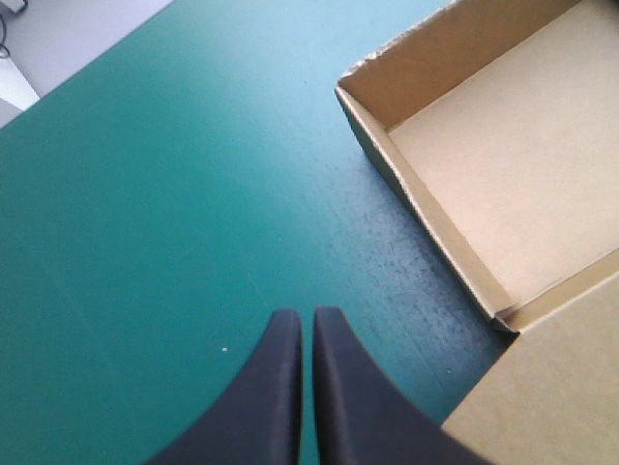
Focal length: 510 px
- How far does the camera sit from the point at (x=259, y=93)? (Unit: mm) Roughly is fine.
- Approx. 482 mm
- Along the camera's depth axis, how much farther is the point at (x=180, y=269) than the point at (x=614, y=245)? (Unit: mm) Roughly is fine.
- Approx. 99 mm
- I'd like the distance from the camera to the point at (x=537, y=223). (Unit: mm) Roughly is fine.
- Approx. 383 mm
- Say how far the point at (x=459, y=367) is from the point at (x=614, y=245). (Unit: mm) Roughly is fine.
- Approx. 138 mm
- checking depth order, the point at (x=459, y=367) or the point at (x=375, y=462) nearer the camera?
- The point at (x=375, y=462)
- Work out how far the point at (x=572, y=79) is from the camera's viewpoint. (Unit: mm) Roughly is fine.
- Approx. 397 mm
